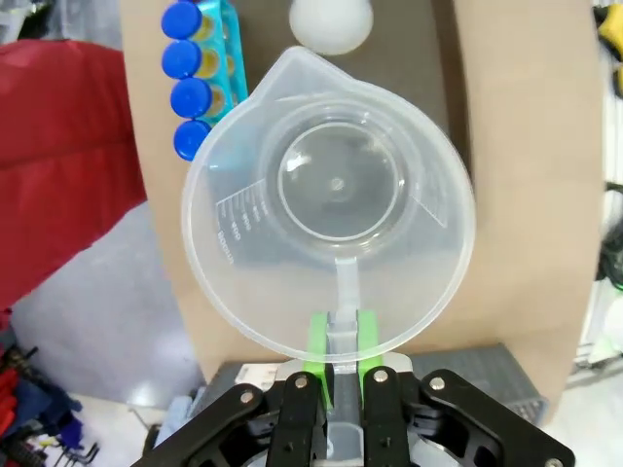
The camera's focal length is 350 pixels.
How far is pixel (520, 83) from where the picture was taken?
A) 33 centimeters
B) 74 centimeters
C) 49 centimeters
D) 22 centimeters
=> A
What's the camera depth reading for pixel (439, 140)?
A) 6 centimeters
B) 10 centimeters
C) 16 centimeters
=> B
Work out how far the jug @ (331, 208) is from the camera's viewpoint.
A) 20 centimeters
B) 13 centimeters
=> A
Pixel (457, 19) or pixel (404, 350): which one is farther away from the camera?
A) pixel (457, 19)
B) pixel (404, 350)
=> B
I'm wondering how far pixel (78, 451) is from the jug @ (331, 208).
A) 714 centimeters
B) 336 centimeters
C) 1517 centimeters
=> B
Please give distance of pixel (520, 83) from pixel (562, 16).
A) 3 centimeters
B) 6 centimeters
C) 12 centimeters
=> C
